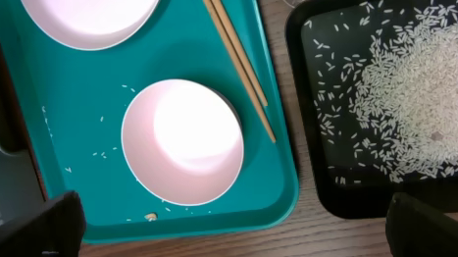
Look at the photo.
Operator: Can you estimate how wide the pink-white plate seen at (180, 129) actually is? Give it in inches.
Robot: It measures about 4.9 inches.
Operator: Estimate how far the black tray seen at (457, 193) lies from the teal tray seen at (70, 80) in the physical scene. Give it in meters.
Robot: Just about 0.404 meters.
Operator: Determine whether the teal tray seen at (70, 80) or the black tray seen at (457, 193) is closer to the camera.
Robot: Looks like the black tray.
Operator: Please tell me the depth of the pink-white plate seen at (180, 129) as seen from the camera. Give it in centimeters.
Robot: 33.4 centimeters from the camera.
